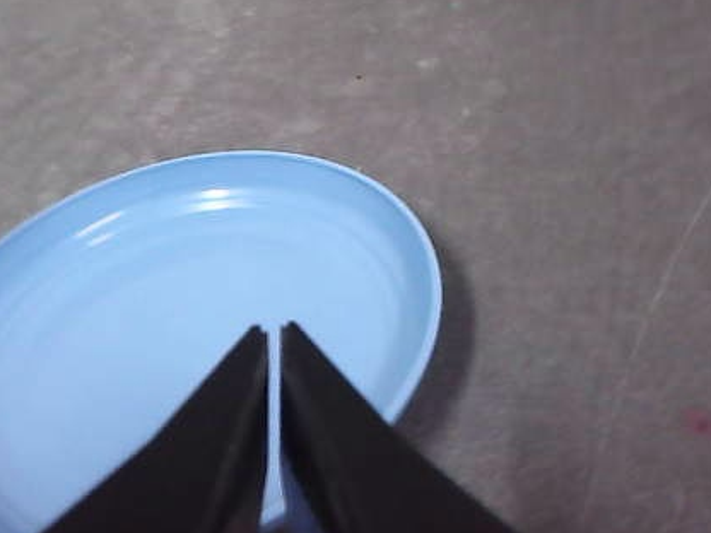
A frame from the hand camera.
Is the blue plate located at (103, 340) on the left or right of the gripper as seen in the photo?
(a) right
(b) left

b

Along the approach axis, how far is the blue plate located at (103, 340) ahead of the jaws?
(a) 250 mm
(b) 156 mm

b

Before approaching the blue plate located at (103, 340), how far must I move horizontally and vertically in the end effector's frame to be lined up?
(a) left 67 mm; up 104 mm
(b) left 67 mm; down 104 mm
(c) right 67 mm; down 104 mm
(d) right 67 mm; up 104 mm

b

